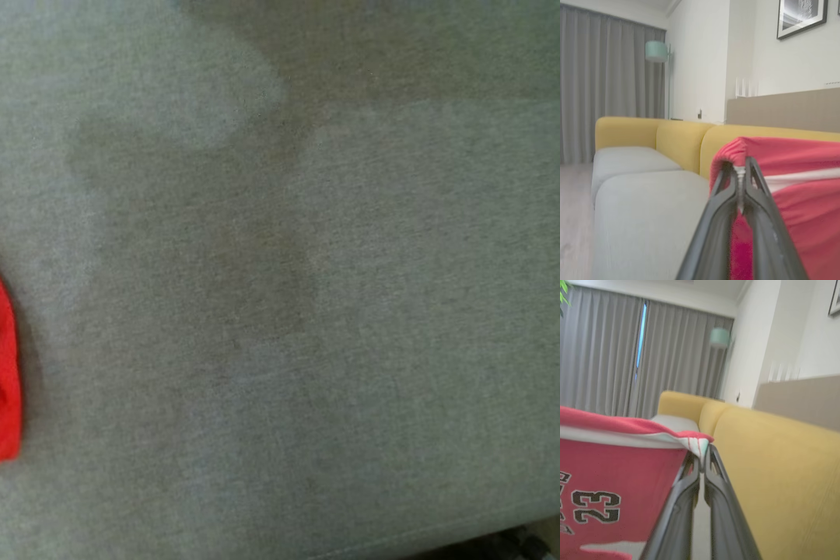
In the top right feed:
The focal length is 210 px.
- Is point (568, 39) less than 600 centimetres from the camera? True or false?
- true
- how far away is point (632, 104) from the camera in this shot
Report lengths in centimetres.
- approx. 325.9 centimetres
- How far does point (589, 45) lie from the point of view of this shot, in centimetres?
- approx. 300.3 centimetres
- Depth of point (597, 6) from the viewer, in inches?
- approx. 116.0 inches
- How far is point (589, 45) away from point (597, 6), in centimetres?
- approx. 50.7 centimetres
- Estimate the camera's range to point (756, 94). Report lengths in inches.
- approx. 69.6 inches
